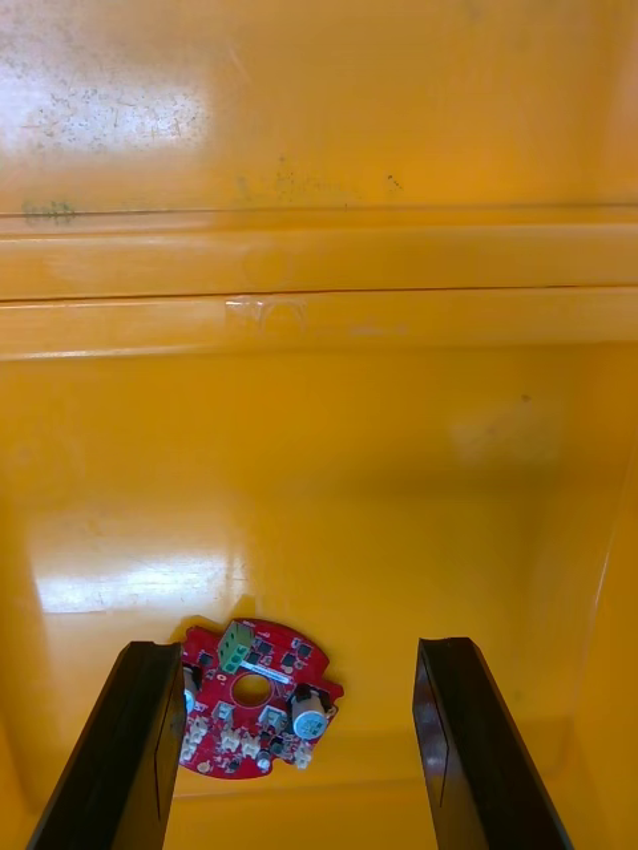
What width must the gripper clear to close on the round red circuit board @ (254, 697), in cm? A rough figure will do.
7 cm

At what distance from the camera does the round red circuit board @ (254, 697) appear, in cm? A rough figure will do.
26 cm

